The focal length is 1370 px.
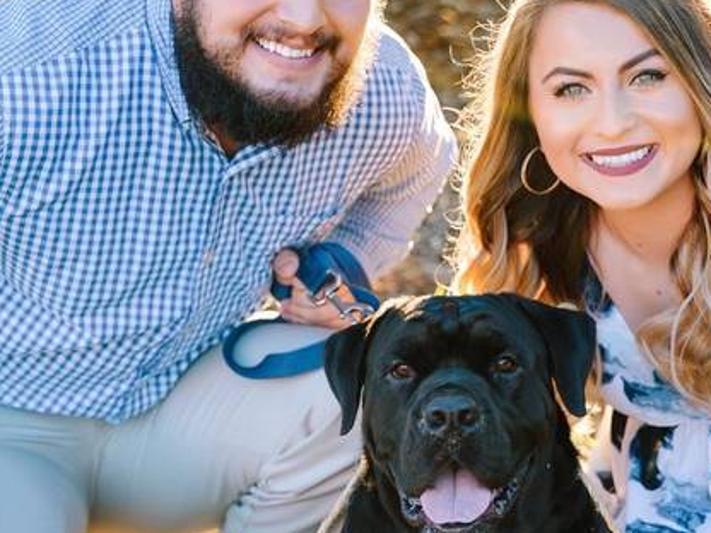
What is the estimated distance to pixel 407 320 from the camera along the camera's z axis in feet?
8.77

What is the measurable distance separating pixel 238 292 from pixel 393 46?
0.73 meters

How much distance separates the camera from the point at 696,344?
9.02 ft

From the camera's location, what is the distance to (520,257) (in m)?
3.14

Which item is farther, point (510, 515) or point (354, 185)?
point (354, 185)

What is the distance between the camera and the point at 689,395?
2.82 m

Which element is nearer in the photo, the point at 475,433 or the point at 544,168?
the point at 475,433

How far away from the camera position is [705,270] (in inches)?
108

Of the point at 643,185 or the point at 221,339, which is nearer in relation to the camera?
the point at 643,185

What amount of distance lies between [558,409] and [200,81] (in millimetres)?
1031

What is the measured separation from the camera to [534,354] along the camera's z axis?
2685 millimetres

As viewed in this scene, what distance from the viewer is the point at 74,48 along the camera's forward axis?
289cm

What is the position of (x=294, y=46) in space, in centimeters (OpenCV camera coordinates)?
(-13, -47, 296)

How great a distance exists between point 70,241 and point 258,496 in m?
0.74

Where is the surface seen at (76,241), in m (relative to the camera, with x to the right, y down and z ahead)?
(-0.61, -0.05, 2.99)

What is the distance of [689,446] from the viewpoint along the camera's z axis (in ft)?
9.68

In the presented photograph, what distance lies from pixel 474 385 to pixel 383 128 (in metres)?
0.94

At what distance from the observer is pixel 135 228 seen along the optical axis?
9.84 ft

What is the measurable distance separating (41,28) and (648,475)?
1624mm

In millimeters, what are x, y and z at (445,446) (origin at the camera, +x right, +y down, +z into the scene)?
(165, 332, 2498)

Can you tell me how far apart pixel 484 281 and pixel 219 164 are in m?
0.66
